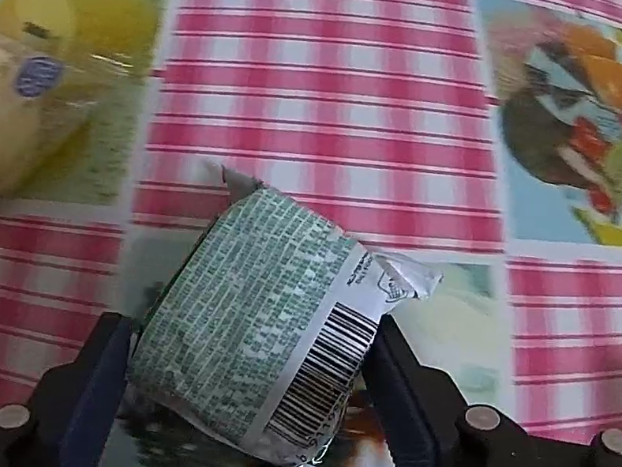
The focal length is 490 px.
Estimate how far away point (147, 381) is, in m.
0.109
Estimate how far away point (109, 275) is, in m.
0.148
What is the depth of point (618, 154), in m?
0.155
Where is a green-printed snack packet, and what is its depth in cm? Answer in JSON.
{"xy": [271, 333], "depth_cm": 10.7}
